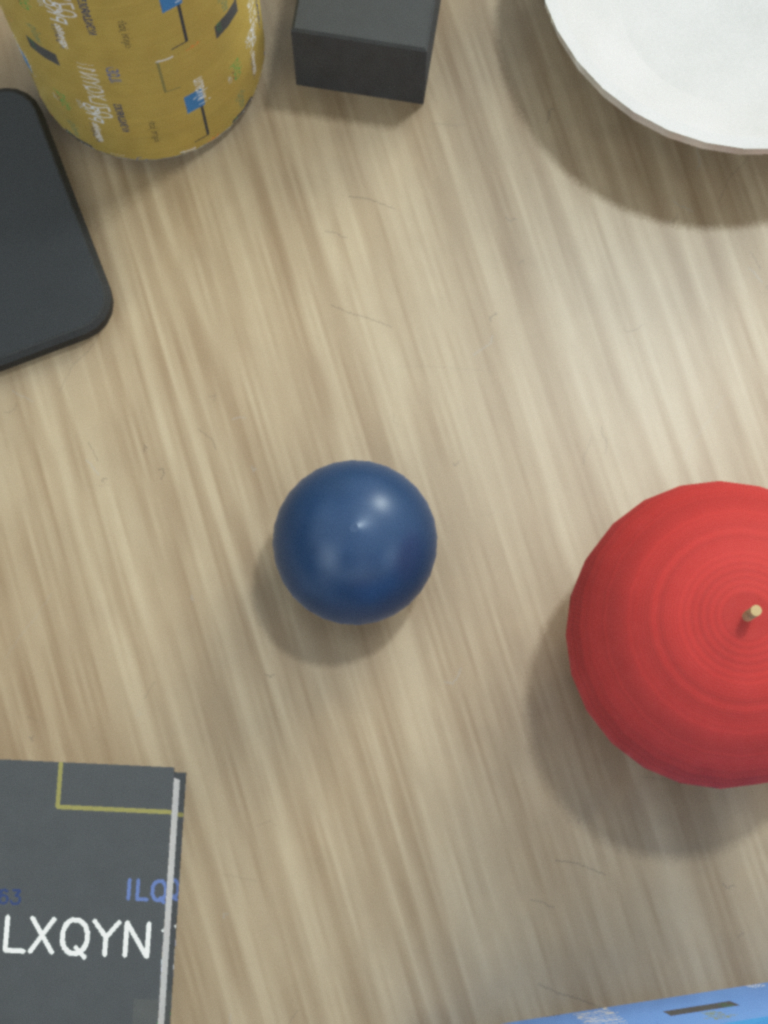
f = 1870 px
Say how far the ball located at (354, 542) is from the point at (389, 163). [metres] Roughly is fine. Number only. 0.12
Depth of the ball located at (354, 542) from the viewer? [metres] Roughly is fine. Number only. 0.47
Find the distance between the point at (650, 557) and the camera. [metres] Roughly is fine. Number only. 0.44
